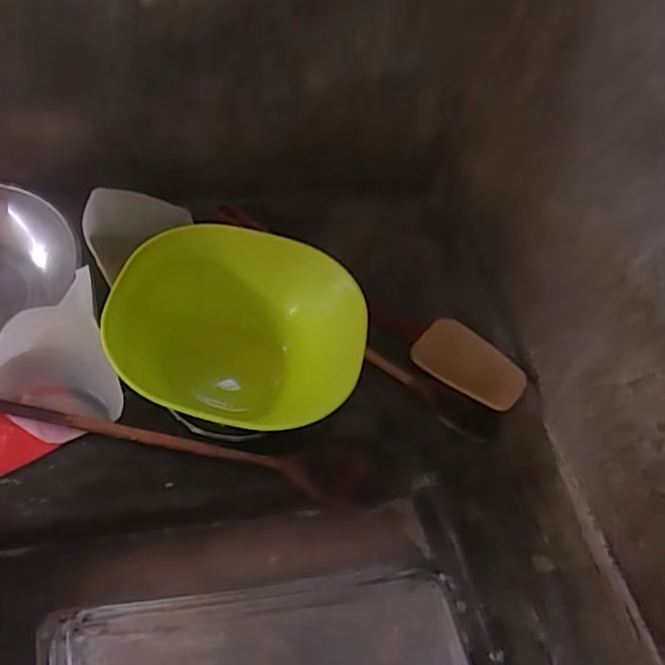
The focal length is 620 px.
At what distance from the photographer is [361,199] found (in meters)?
0.804

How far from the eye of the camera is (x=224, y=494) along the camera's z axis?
55.1 cm

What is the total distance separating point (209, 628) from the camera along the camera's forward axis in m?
0.495

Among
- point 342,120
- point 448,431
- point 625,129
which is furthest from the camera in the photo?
point 342,120

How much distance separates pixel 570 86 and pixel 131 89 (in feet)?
1.375

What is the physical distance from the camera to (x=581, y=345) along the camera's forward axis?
24.67 inches

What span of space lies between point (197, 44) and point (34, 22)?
15.3 cm

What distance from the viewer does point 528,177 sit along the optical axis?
0.707 m

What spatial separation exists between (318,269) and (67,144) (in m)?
0.319

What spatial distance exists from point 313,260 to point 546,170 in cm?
24.4

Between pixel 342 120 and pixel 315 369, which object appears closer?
pixel 315 369

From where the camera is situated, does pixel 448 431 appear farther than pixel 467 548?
Yes

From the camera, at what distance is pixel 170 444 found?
55.2 centimetres

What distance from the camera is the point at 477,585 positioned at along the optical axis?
21.93 inches

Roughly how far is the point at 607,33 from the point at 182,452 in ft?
1.640

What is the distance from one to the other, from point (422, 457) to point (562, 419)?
0.143 metres

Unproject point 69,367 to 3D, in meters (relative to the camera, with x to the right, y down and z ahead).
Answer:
(-0.251, 0.034, 0.551)

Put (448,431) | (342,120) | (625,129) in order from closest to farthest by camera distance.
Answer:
(625,129) → (448,431) → (342,120)

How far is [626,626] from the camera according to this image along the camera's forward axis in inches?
22.22

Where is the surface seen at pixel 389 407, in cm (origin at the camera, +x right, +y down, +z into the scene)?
(5.3, 7.9, 64.3)

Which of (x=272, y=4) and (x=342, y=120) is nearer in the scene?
(x=272, y=4)

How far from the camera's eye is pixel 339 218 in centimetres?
81.3

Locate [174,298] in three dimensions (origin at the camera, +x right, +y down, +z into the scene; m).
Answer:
(-0.163, -0.033, 0.614)
